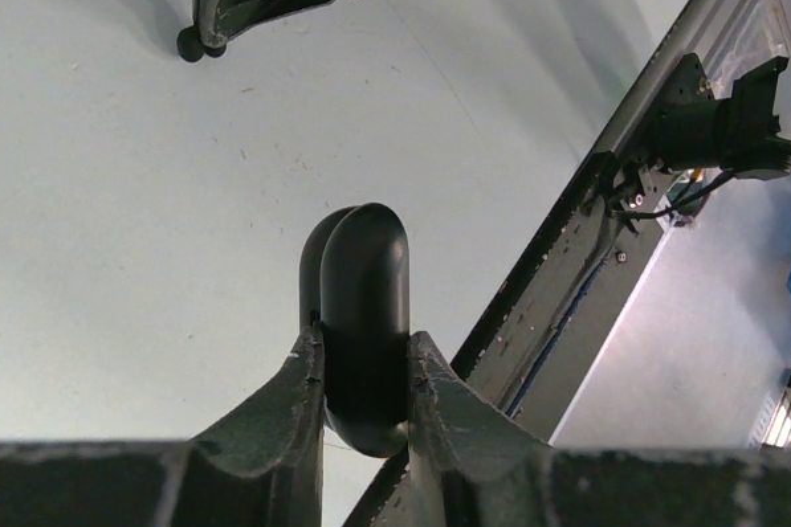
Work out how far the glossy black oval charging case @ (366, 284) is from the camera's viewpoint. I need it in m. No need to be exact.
0.14

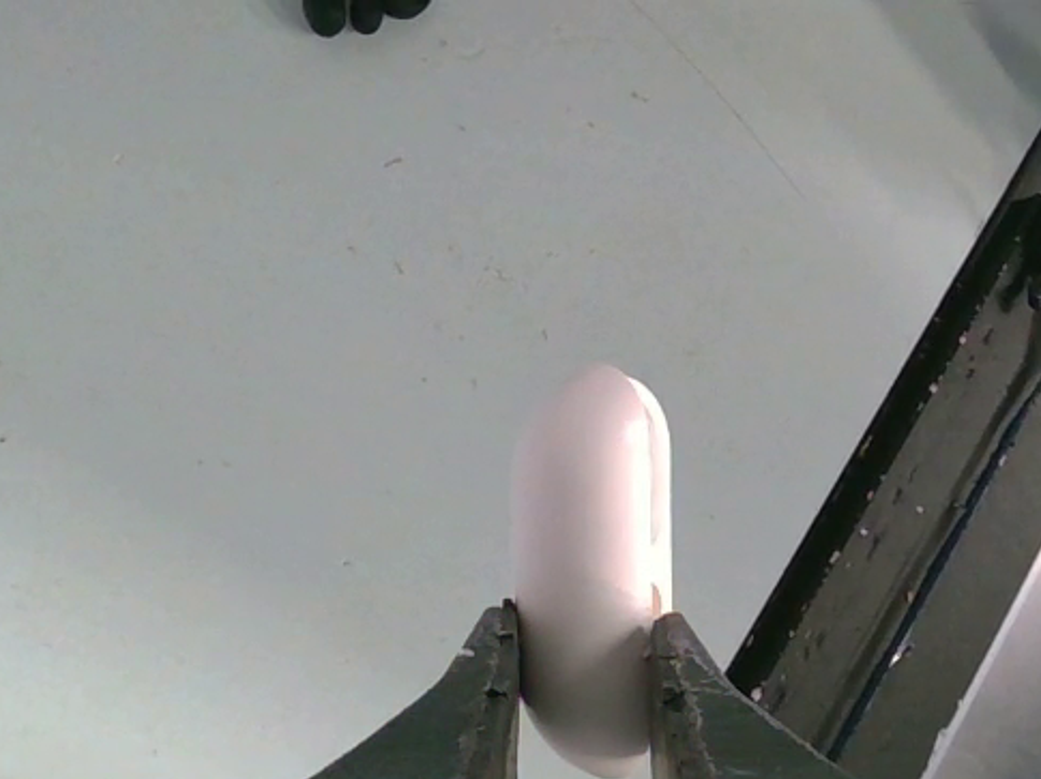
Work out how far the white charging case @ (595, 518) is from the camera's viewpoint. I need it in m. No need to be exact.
0.14

